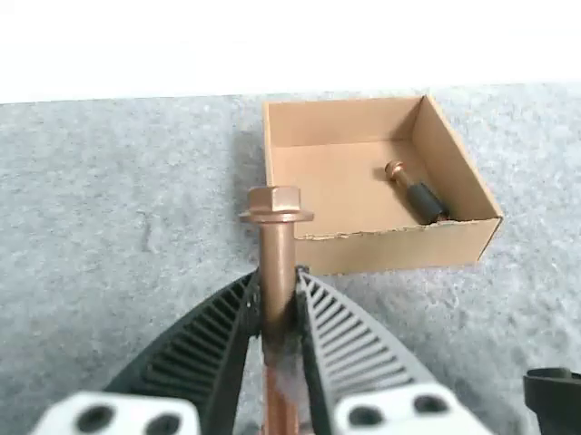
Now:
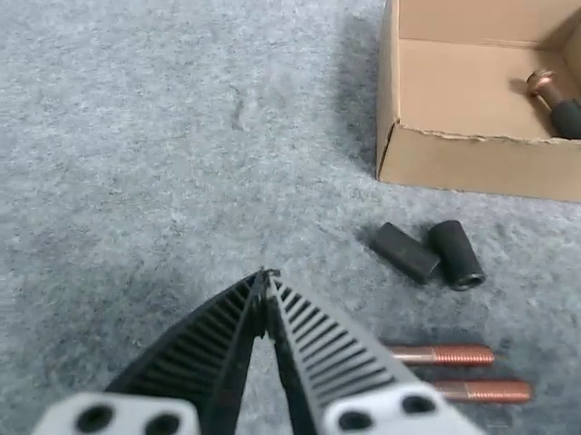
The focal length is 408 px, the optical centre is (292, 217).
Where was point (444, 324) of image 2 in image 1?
hidden
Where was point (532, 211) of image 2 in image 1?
[403, 281]
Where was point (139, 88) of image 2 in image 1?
[51, 227]
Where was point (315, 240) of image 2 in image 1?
hidden
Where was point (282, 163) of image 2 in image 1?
[191, 278]
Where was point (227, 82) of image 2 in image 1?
[135, 208]
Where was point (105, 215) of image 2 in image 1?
[28, 360]
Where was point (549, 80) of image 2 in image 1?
[401, 168]
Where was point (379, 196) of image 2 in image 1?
hidden
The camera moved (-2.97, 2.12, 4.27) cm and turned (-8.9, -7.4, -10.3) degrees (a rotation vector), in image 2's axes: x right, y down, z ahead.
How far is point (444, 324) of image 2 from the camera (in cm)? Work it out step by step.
In image 1: hidden, so can't triangulate
Depth: about 20.1 cm
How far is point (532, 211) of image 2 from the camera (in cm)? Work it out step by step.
In image 1: (403, 281)
Lens distortion: small
Corrected for the turn = (403, 281) rotated by (8.9, 7.4, 10.3) degrees = (451, 243)
Shift in x = 451 - 532 = -81 px
Pixels from centre = 451 - 292 = 159 px
Depth = (focal length * move right - pixels from centre * move ahead) / shift = (408 * (-2.97) - 159 * 4.27) / (-81) = (-1211.76 - 678.93) / (-81) = -1890.69 / (-81) = 23.3 cm
